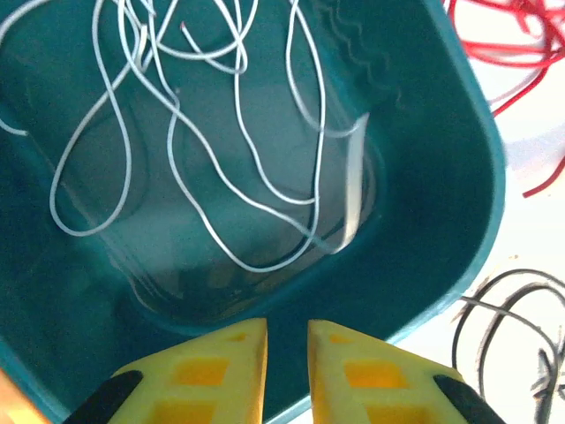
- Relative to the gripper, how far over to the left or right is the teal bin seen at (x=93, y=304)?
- 7.5cm left
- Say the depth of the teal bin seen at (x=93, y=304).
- 13.2cm
